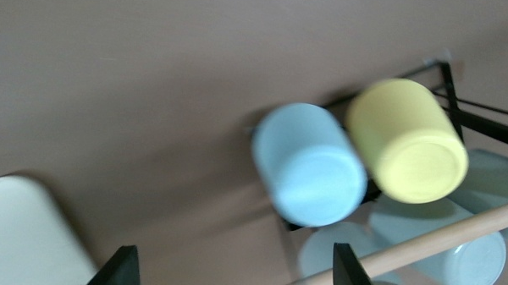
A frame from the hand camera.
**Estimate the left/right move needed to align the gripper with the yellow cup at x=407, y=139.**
I'd say 0.103 m right.

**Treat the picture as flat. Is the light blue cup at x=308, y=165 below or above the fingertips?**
In the picture, the light blue cup at x=308, y=165 is above the fingertips.

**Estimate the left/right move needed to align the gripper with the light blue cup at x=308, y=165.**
I'd say 0.044 m right.

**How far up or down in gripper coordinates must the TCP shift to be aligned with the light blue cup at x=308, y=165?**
The gripper should go 0.030 m up.

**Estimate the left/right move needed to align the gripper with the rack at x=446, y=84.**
I'd say 0.223 m right.

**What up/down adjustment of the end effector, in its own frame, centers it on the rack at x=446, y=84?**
Move 0.091 m up.

